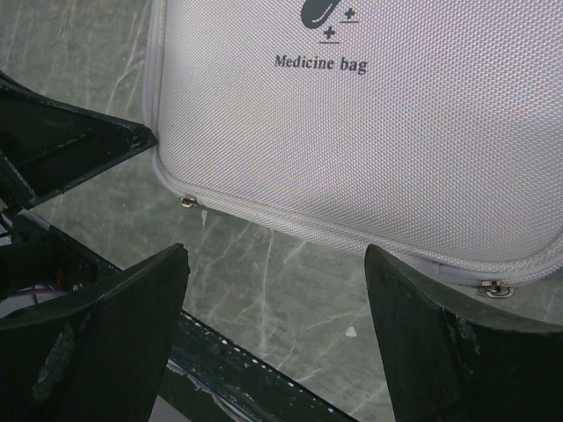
Operator: What's the distance to point 521,96 from the camera position?
[a] 13 centimetres [b] 9 centimetres [c] 5 centimetres [d] 7 centimetres
Robot: a
Operator: Give me the direct distance from point 135,148 to point 305,229.
[a] 6 centimetres [b] 12 centimetres
Robot: b
Operator: What's the depth to point 233,301?
[a] 17 centimetres [b] 70 centimetres [c] 34 centimetres [d] 145 centimetres
Robot: c
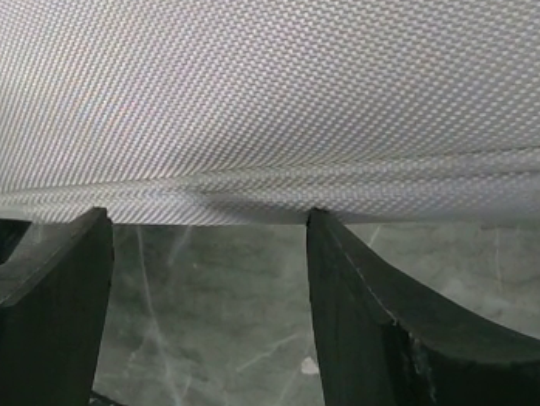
Operator: What's the distance to point 432,24 from the camera position?
[a] 6 centimetres [b] 43 centimetres [c] 12 centimetres [d] 23 centimetres
Robot: c
Operator: Give me the direct distance from point 140,357 to point 214,123.
[a] 22 centimetres [b] 10 centimetres [c] 47 centimetres [d] 102 centimetres
Robot: a
Operator: What's the depth to point 389,247?
[a] 8 centimetres [b] 14 centimetres [c] 24 centimetres [d] 4 centimetres
Robot: c
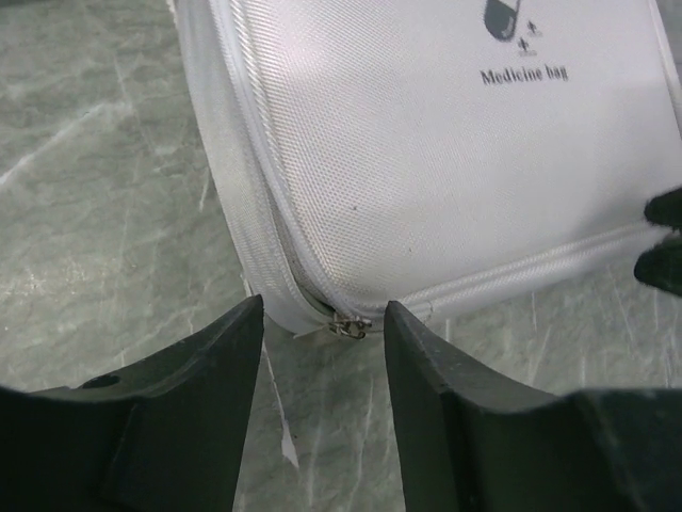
Operator: What's the distance to point 214,283 from the camera position?
[a] 85 centimetres [b] 22 centimetres [c] 43 centimetres [d] 169 centimetres
Robot: b
Operator: Give me the direct distance from point 168,376 to point 109,234.
[a] 10 centimetres [b] 15 centimetres [c] 23 centimetres
Robot: b
Operator: What's the depth to point 149,303?
[a] 20 centimetres [b] 75 centimetres [c] 11 centimetres [d] 39 centimetres
Robot: a
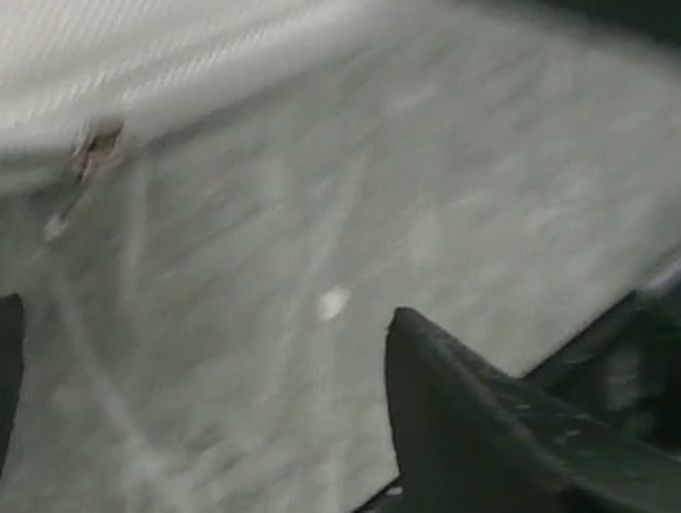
Operator: What's the distance to point 439,499 from the camera position?
[a] 48 centimetres [b] 12 centimetres [c] 6 centimetres [d] 23 centimetres
Robot: b
Operator: Give me the direct distance from point 117,433 to point 386,450.
[a] 11 centimetres [b] 5 centimetres [c] 24 centimetres
Robot: a
Operator: What's the depth to point 117,433?
[a] 64 centimetres [b] 39 centimetres [c] 23 centimetres
Robot: c
